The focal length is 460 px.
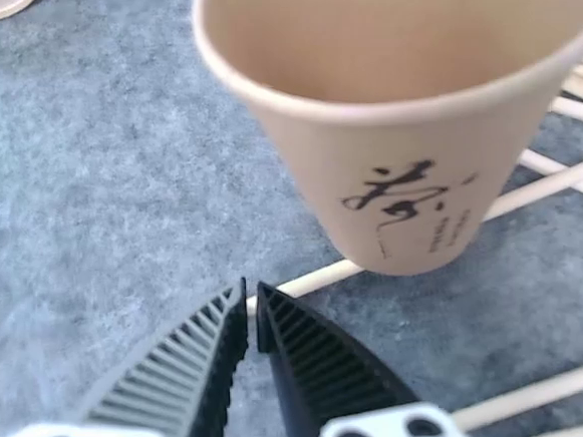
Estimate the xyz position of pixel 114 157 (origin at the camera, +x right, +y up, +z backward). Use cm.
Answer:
(-6.0, 2.1, -15.4)

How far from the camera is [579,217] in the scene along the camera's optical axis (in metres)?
0.138

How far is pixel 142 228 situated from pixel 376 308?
7.9 cm

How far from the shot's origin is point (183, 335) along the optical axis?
0.099 meters

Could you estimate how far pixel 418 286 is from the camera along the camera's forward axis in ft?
0.451

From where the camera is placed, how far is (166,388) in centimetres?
8.6

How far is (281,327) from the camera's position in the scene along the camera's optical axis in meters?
0.107

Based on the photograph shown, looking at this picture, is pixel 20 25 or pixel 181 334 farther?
pixel 20 25

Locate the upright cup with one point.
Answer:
(394, 124)

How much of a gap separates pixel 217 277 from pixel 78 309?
0.150ft

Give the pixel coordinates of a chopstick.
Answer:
[314,276]

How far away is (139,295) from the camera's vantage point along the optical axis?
0.147m

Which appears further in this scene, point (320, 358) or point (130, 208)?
point (130, 208)

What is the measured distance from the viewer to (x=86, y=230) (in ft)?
0.493

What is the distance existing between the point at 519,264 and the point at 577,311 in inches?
0.83

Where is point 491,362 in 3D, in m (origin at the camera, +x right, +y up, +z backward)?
(0.058, -0.042, -0.135)

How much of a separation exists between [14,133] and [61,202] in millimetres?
31

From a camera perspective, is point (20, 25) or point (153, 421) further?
point (20, 25)

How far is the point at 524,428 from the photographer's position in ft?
0.431
